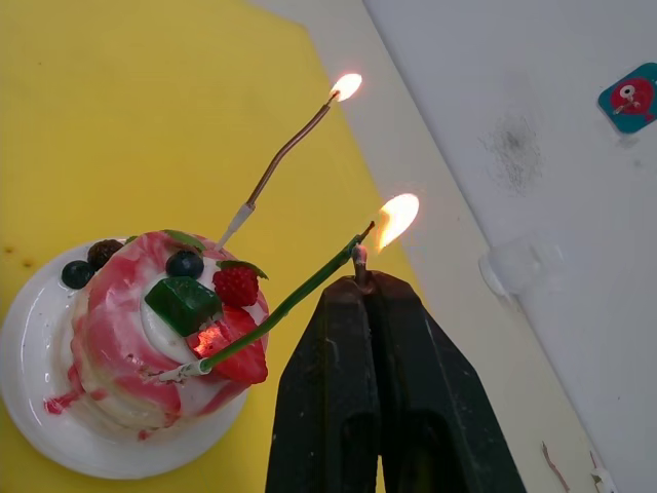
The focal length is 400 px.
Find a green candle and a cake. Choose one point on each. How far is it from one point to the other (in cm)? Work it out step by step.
Green candle: at (231, 348), depth ≈ 12.8 cm
Cake: at (133, 336), depth ≈ 14.5 cm
Gap across the image ≈ 4.0 cm
Depth gap = 14.5 - 12.8 = 1.7 cm
Straight-line distance = sqrt(gap across the image^2 + depth gap^2) = sqrt(4.0^2 + 1.7^2) = 4.3 cm
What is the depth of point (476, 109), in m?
0.694
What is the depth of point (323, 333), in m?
0.072
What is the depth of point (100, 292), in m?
0.148
